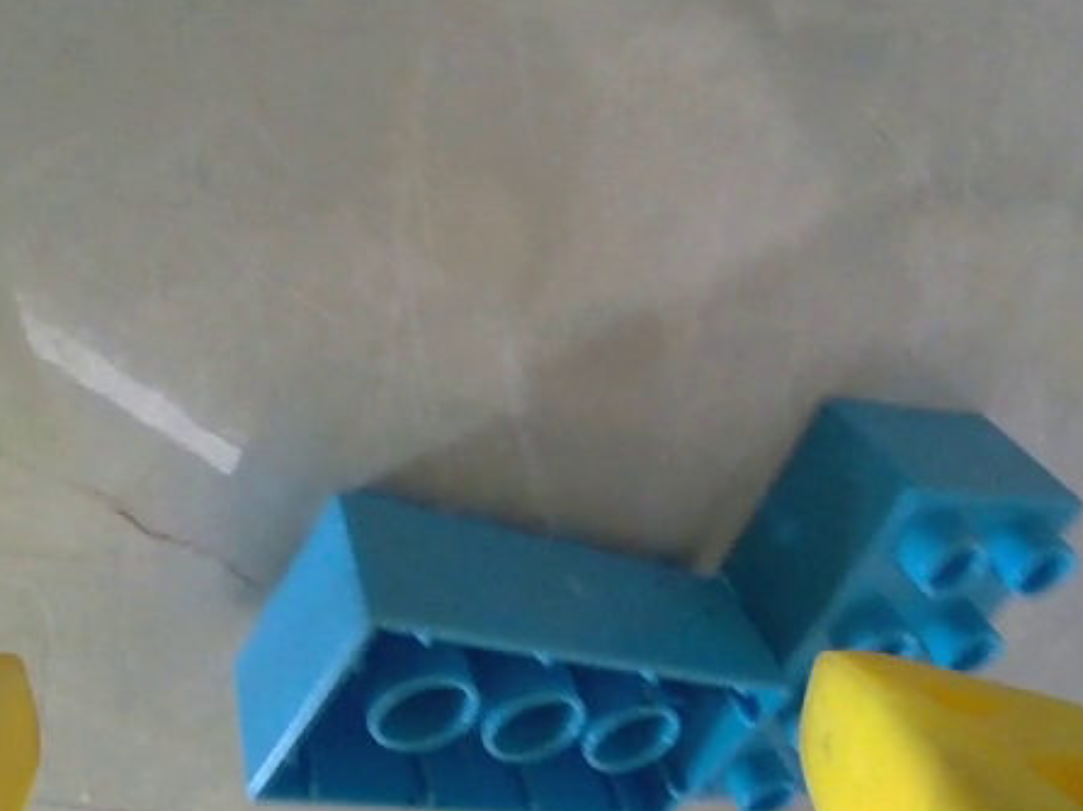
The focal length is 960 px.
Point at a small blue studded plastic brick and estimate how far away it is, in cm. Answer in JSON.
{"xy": [438, 661], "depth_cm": 10.6}
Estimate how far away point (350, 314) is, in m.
0.102
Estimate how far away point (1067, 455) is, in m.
0.150
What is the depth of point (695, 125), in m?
0.100
